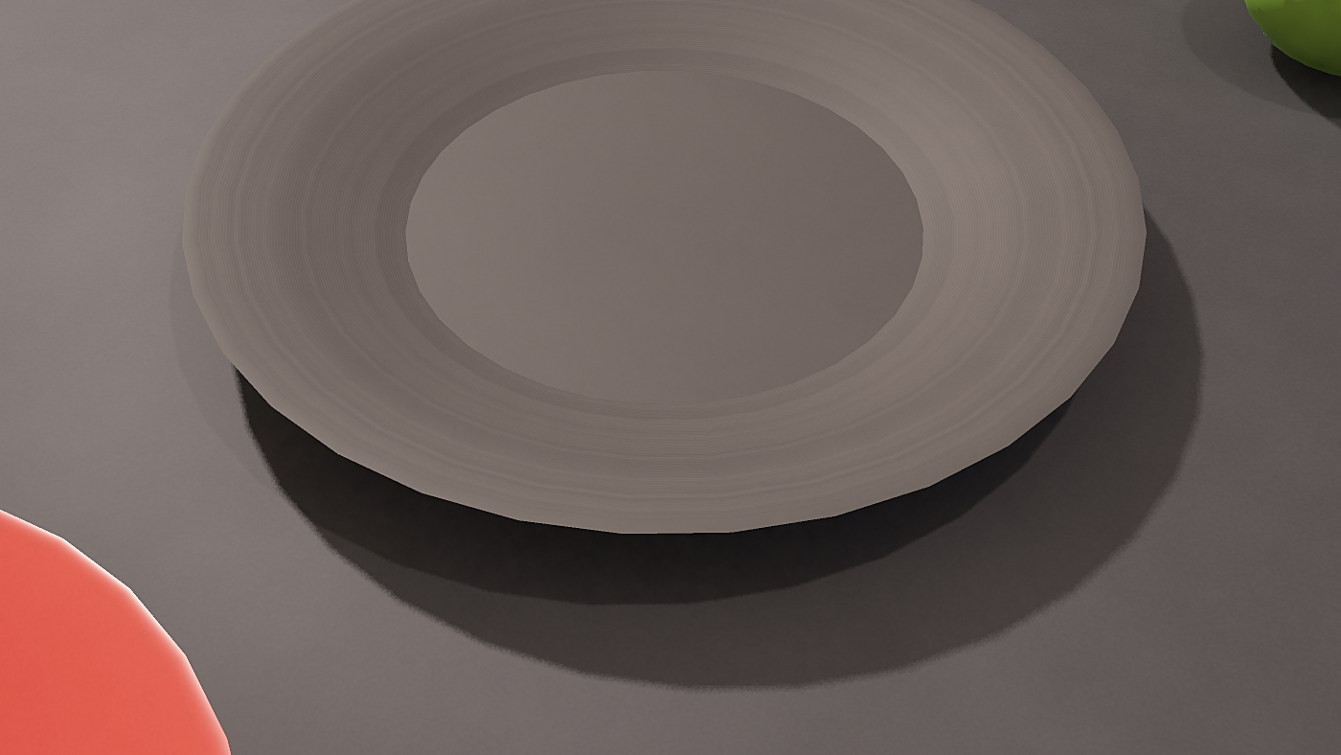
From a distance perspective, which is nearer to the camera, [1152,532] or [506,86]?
[1152,532]

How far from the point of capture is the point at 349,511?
248 mm

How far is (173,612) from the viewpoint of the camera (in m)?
0.233

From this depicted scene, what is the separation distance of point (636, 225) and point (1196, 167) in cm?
13.9

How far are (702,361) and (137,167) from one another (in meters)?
0.151

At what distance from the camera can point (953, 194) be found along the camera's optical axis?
304 millimetres

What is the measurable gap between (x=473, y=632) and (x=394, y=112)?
0.144 m

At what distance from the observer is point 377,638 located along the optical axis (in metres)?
0.229

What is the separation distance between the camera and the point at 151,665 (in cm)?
19.8

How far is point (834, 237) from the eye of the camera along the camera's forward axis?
29.8 cm

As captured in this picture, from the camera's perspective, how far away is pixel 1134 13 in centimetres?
37.2

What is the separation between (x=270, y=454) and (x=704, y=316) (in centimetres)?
9.2

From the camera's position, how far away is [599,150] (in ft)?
1.047

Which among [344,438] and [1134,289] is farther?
[1134,289]

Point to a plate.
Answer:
[664, 249]

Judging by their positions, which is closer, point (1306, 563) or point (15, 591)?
point (15, 591)

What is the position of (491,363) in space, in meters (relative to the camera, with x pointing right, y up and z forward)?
(-0.036, 0.003, 0.269)

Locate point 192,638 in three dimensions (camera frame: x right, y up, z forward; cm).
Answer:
(-8.3, -4.5, 22.9)
